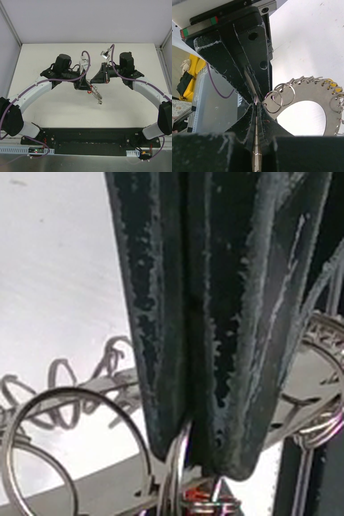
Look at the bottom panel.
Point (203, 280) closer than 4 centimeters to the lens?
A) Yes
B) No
B)
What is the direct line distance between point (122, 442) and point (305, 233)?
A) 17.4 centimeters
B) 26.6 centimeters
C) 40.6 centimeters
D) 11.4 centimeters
B)
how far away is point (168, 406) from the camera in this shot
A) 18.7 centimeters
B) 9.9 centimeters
B)
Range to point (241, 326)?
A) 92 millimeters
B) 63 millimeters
A)
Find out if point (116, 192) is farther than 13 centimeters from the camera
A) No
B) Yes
A)
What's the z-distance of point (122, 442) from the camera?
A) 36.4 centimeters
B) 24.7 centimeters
A)
